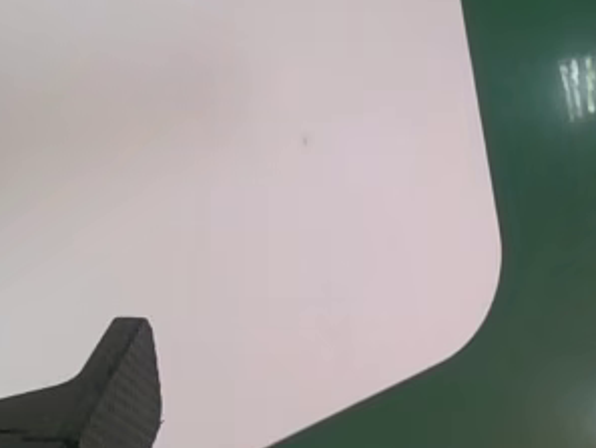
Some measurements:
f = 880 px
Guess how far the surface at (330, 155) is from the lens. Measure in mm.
It's roughly 390 mm from the lens.
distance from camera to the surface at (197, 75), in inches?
Depth: 13.9 in.
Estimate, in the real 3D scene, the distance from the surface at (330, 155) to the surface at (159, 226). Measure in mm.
Just about 87 mm.
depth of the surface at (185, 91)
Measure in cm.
It's 34.9 cm away.
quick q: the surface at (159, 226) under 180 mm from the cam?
no
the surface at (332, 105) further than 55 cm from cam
no
